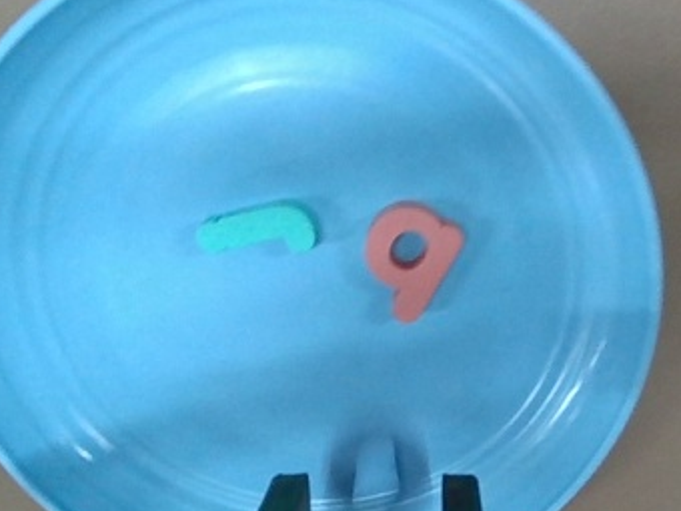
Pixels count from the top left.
1. How far off is the blue plate at (139, 97) from whoever took this picture?
21.6cm.
2. i need the depth for pixel (437, 487)
23.8cm.
3. Would you say pixel (367, 11) sits under 27cm away from the camera? (yes/no)
Yes.
4. I'd like the distance from the camera to pixel (215, 195).
22.4cm.
5. Need depth of pixel (503, 197) from the camera.
21.5cm.
6. Can you tell how far pixel (139, 287) is from the camera?
23.3cm.
7. Distance of pixel (377, 271) from the lens?
21.5cm.
